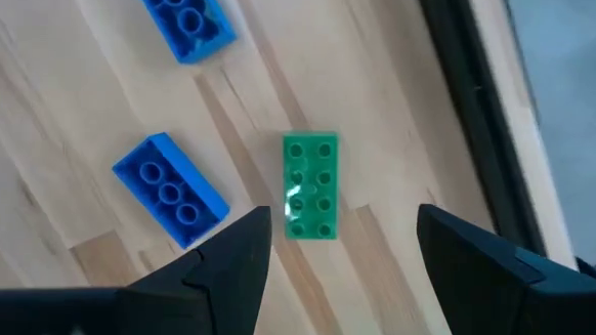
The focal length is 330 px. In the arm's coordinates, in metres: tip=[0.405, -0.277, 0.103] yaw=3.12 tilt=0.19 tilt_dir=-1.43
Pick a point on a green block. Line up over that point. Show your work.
Green block: at (311, 179)
Spot straight below the gripper: (339, 169)
Error right in the picture ≈ -0.017 m
Error up in the picture ≈ -0.006 m
Picture right, in the arm's axes = (cos(yaw), sin(yaw)) = (cos(3.12), sin(3.12)) = (-1.000, 0.022)
Picture up, in the arm's axes = (-sin(yaw), cos(yaw)) = (-0.022, -1.000)
Move = error right · picture right + error up · picture up = -0.017 · (-1.000, 0.022) + (-0.006) · (-0.022, -1.000) = (0.017, 0.006) m
New position = tip + move = (0.405, -0.277) + (0.017, 0.006) = (0.422, -0.271) m
Distance to move = √(0.017² + 0.006²) = 0.018 m
Lined up to begin with (within 0.02 m)? 0.018 < 0.02, so yes
